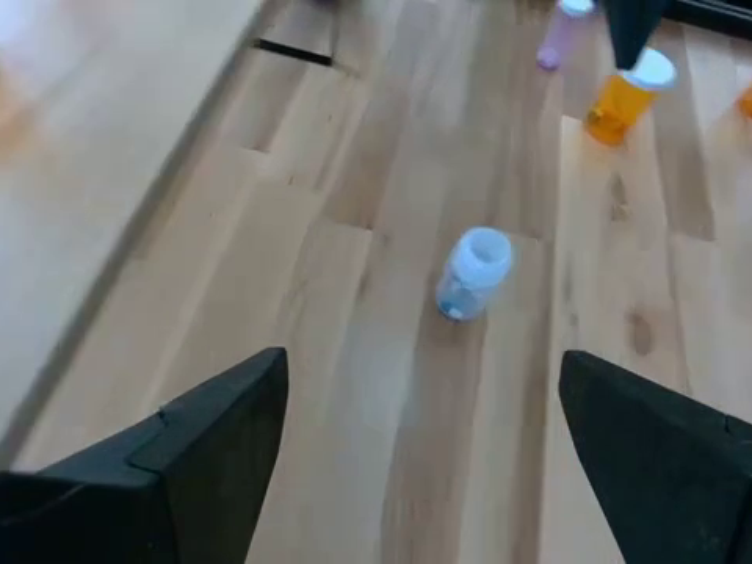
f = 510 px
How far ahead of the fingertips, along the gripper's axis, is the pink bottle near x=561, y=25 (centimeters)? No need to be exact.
~41 centimeters
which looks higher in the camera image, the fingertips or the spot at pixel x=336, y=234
the spot at pixel x=336, y=234
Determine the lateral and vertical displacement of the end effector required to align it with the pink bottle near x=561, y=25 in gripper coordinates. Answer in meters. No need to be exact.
right 0.14 meters / up 0.12 meters
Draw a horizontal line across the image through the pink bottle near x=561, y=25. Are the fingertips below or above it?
below
